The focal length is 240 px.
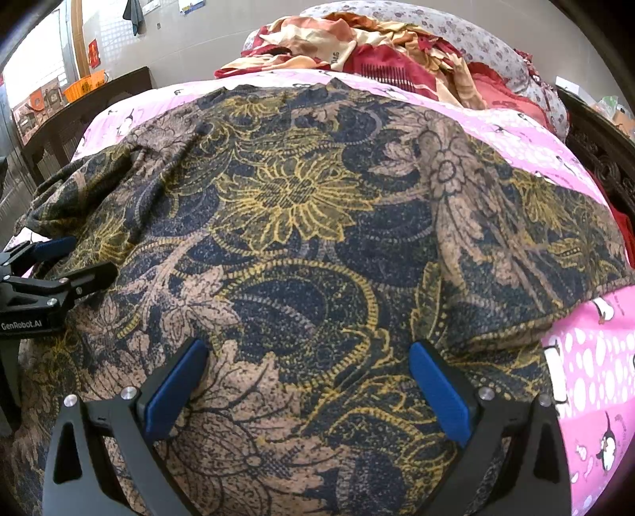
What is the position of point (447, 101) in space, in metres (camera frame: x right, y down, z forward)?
(0.371, -0.448, 0.448)

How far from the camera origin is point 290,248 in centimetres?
12.6

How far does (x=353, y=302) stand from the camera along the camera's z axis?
0.362 ft

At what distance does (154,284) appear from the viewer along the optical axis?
12.1 centimetres

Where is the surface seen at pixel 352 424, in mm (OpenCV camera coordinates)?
(19, 65, 87)

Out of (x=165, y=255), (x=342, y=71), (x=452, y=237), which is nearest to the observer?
(x=452, y=237)

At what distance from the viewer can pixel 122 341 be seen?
10.1 centimetres

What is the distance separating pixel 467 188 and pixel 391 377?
113 mm

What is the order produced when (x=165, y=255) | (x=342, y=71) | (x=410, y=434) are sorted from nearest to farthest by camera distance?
1. (x=410, y=434)
2. (x=165, y=255)
3. (x=342, y=71)

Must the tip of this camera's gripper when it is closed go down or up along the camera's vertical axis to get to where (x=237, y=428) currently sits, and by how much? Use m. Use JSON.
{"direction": "down", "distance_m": 0.031}

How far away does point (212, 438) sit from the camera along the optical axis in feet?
0.270

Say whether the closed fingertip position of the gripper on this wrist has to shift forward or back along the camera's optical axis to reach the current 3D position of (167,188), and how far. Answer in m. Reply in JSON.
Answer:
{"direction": "forward", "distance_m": 0.035}

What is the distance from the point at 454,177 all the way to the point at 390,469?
153 mm

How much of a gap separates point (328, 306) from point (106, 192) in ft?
0.840

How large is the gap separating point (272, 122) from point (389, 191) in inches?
4.78

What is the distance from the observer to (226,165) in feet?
0.548

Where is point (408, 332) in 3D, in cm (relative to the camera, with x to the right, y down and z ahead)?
(4.7, 2.9, 10.6)

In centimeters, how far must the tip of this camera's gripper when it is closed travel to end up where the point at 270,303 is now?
3.3

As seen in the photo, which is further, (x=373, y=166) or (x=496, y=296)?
(x=373, y=166)

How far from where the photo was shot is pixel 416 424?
8.3 cm

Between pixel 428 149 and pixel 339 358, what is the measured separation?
149mm

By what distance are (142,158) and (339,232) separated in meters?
0.232

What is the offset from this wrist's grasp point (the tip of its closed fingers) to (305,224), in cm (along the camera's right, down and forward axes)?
(-0.2, -6.2, 0.3)

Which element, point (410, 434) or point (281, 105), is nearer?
point (410, 434)

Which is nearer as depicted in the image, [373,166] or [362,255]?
[362,255]

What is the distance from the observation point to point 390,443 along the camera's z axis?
3.12 inches

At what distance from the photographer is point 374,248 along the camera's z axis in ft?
0.401
